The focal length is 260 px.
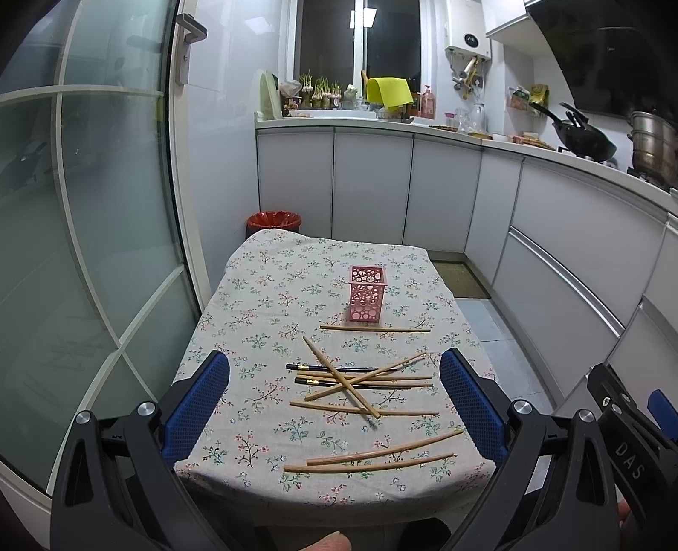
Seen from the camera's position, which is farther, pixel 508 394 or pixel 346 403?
pixel 508 394

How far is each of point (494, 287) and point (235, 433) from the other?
1.220 meters

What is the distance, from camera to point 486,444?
0.066m

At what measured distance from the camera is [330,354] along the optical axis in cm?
47.5

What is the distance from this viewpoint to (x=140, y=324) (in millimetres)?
336

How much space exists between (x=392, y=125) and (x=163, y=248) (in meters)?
1.138

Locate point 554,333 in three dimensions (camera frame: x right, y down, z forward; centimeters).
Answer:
(74.6, 19.6, 66.4)

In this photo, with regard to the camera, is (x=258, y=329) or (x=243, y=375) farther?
(x=258, y=329)

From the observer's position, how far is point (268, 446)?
0.299 metres

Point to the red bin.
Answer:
[274,220]

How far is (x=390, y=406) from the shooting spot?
0.373 m

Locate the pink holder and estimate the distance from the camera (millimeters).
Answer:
(368, 293), 523 millimeters

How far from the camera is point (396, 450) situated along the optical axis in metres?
0.300

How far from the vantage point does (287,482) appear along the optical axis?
0.827ft

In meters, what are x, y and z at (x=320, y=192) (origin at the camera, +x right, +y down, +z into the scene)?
(-0.092, -0.429, 1.305)

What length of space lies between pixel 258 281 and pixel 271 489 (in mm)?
521

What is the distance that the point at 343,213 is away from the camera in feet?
4.467

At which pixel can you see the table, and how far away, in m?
(255,288), 0.647 m

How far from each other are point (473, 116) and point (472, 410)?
1.921 metres

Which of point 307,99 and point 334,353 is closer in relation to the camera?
point 334,353
